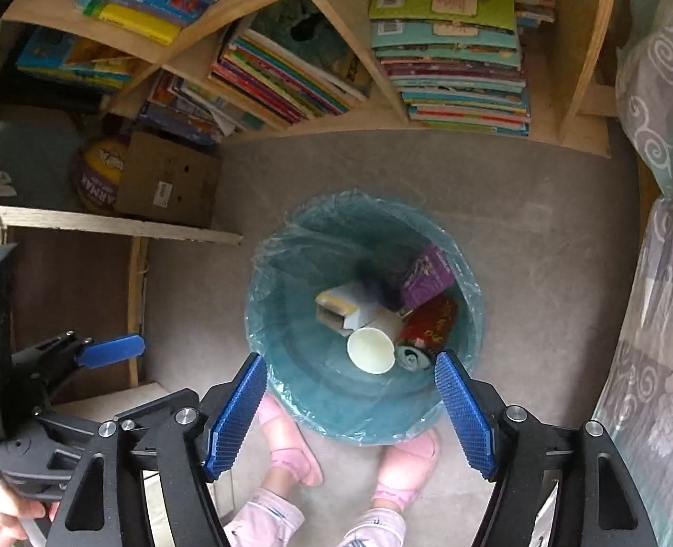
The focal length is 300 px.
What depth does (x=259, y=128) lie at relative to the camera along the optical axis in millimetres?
659

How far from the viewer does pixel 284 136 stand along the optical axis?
2.126 feet

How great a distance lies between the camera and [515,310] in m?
0.422

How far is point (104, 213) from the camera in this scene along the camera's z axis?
0.496 m

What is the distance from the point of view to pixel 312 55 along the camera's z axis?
0.432 metres

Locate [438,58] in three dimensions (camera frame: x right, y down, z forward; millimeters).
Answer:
(133, -292, 299)

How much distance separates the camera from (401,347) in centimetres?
36.8

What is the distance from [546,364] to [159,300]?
3.600 feet

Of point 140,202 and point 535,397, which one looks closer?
point 535,397

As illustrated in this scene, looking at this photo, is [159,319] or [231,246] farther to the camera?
[159,319]

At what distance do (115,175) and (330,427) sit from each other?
65.0 cm

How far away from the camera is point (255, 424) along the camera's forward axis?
2.215ft

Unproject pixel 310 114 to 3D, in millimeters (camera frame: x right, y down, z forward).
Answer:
(-60, -350, 578)

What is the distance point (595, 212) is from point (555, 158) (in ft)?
0.396

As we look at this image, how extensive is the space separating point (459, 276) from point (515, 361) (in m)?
0.325

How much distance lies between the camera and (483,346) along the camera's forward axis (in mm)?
445

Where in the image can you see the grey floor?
[514,201]

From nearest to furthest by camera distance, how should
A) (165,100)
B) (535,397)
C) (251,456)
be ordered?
(535,397) → (165,100) → (251,456)
